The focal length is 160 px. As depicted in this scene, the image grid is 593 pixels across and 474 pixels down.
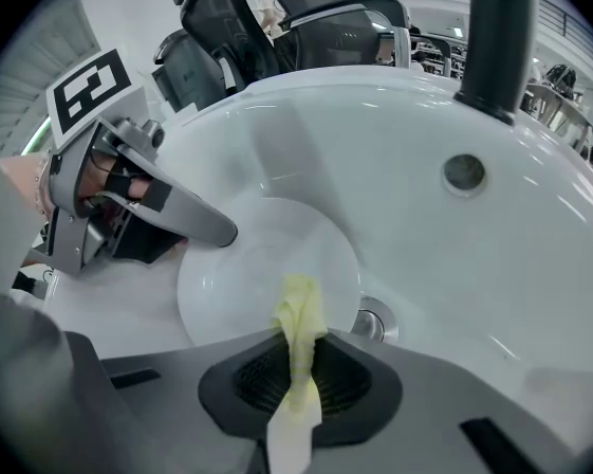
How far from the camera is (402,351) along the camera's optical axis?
5.7 centimetres

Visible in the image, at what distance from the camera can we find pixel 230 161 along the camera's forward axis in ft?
0.652

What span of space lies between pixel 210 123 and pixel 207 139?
0.023m

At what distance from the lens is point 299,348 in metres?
0.089

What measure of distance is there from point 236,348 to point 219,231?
4.32 inches

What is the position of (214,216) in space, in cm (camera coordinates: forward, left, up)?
(13.9, 7.6, 2.0)

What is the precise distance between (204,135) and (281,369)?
25.6 cm

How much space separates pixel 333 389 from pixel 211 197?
0.234 m

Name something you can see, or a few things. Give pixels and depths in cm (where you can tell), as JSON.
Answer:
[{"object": "drain", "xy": [369, 323]}, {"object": "yellow cloth", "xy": [299, 326], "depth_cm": 9.2}, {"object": "plate", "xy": [253, 272]}]

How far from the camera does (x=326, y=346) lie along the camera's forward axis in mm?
79

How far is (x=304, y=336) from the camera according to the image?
0.292 feet

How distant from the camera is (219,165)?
0.639 feet

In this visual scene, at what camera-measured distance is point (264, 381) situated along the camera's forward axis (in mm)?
66

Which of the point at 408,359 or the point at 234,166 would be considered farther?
the point at 234,166

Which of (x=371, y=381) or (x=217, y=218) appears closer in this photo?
(x=371, y=381)

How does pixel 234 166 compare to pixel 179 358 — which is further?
pixel 234 166

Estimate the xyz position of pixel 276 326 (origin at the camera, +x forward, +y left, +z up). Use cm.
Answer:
(9.5, 1.4, -5.8)

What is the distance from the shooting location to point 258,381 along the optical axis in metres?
0.062
